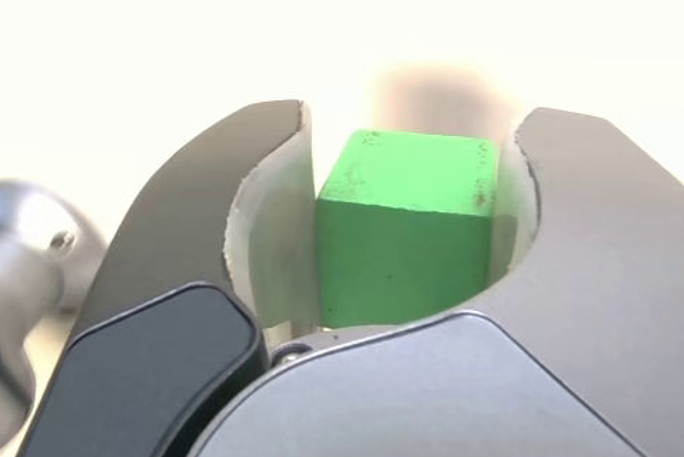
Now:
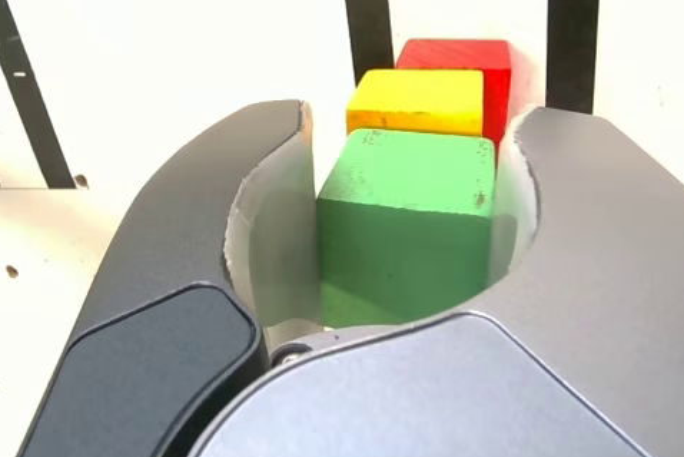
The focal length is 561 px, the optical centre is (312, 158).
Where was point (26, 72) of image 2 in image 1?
hidden
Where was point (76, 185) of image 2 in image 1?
hidden
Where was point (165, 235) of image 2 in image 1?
on the gripper
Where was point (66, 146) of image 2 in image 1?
hidden
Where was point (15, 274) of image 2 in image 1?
hidden
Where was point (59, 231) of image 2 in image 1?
hidden
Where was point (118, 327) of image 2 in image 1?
on the gripper
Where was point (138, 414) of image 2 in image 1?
on the gripper
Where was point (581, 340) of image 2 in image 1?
on the gripper
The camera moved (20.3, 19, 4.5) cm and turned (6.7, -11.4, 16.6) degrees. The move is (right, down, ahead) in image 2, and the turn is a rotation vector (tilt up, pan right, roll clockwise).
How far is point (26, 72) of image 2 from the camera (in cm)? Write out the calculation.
Match in image 1: hidden, so can't triangulate
Depth ≈ 29.3 cm
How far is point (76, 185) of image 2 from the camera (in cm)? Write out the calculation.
Match in image 1: hidden, so can't triangulate
Depth ≈ 31.8 cm
